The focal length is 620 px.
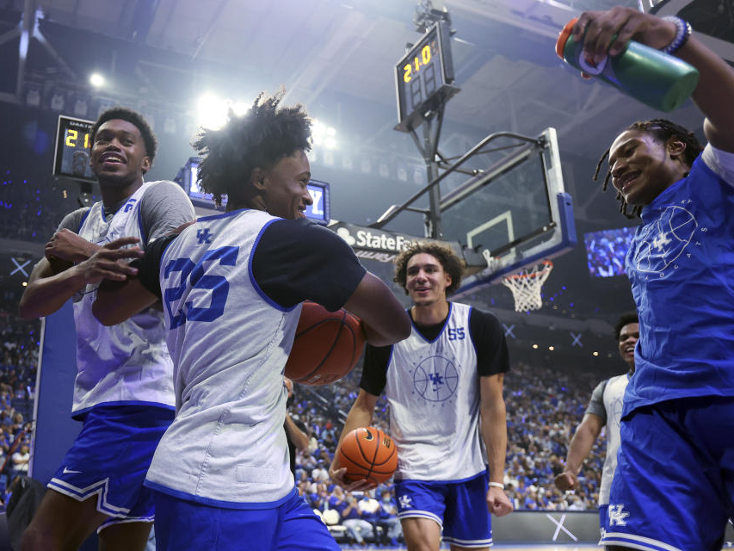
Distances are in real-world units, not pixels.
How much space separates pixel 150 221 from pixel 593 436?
12.7ft

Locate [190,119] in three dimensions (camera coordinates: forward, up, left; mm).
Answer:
(18297, 4634, 5235)

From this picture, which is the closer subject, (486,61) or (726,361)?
(726,361)

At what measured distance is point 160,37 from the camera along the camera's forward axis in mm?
16825

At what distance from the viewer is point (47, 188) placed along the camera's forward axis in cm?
1740

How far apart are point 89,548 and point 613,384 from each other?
401 centimetres

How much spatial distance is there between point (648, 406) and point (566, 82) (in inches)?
685

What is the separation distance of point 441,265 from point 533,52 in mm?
12060

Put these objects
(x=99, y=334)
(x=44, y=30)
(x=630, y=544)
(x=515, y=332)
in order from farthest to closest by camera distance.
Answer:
(x=515, y=332)
(x=44, y=30)
(x=99, y=334)
(x=630, y=544)

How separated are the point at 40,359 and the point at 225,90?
15.1 m

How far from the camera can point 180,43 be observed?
1711cm

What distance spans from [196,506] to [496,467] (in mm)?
2316

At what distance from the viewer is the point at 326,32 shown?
15554 mm

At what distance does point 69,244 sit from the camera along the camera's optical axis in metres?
2.36

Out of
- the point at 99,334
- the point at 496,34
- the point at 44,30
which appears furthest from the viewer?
the point at 44,30

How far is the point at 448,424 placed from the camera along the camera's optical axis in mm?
3489

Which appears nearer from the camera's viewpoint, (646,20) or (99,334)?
(646,20)

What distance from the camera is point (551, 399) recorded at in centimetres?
2071

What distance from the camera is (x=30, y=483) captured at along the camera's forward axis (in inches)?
146

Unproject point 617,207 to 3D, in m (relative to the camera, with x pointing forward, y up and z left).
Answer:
(22.02, 2.43, -8.88)

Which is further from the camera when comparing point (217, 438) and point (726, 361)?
point (726, 361)

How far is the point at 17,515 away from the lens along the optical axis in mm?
3564

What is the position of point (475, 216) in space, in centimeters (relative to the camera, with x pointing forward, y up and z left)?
(973, 93, -170)
